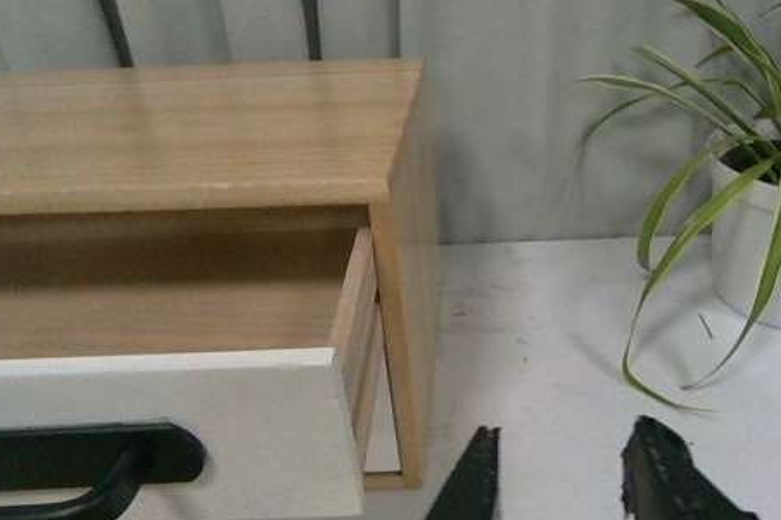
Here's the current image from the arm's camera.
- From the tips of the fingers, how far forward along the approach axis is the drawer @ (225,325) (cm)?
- 23.4 centimeters
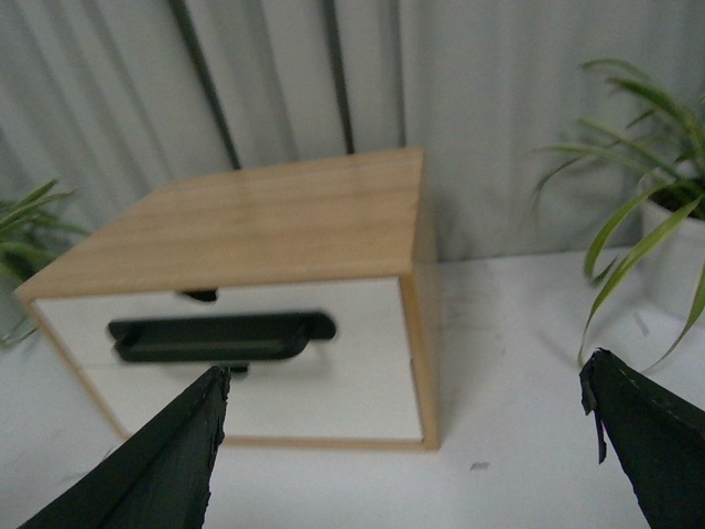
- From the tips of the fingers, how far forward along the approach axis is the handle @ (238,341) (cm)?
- 18.5 centimeters
